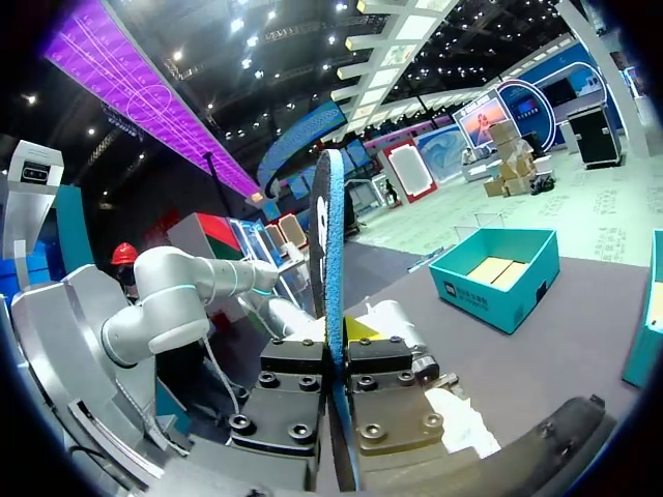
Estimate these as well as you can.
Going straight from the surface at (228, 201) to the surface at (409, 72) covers 845.4cm.
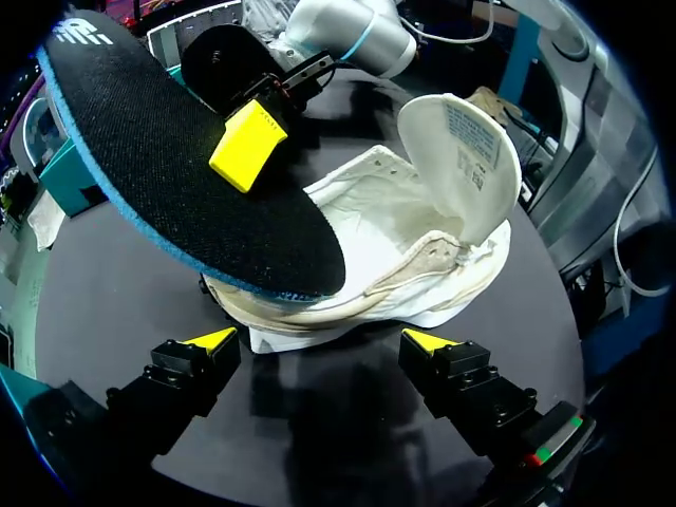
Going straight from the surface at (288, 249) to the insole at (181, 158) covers 5.8cm.
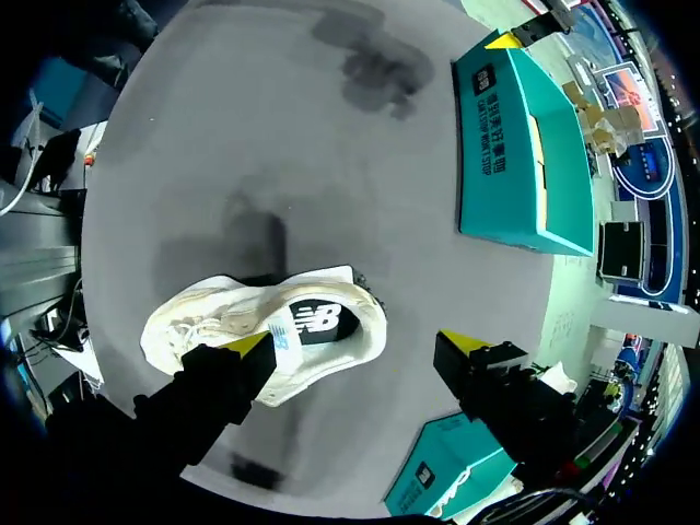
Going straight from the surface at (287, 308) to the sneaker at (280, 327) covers 1.8cm.
